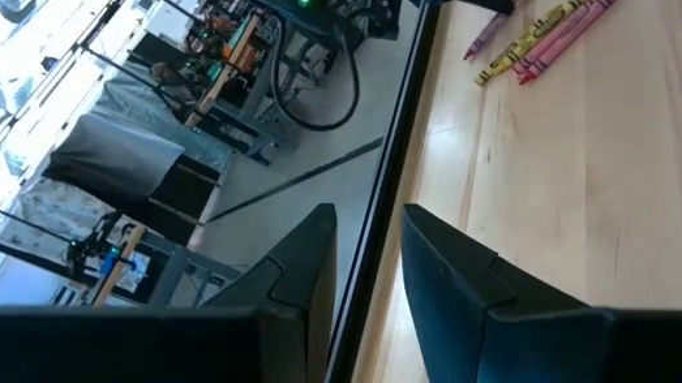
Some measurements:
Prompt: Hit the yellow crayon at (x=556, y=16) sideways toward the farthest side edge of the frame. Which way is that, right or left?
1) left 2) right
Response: 1)

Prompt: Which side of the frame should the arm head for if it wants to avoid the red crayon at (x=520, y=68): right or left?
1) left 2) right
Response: 1)

